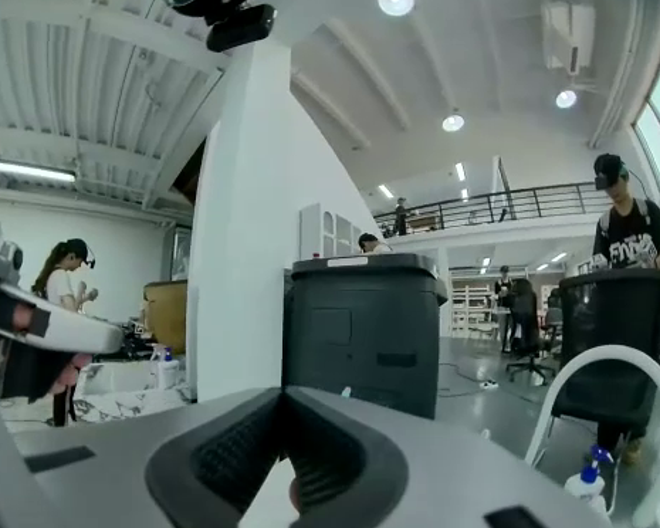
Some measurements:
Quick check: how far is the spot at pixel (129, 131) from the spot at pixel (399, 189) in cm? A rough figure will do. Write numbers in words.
Five hundred ninety centimetres.
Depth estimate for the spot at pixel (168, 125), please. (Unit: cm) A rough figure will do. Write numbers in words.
One hundred fifty-nine centimetres.
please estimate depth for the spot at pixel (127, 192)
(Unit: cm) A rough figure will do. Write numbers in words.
Two hundred forty-five centimetres.
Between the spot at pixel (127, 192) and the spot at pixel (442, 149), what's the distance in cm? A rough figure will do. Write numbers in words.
Six hundred fifty centimetres.
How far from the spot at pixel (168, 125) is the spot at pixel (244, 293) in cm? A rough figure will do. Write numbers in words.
Two hundred twenty centimetres.
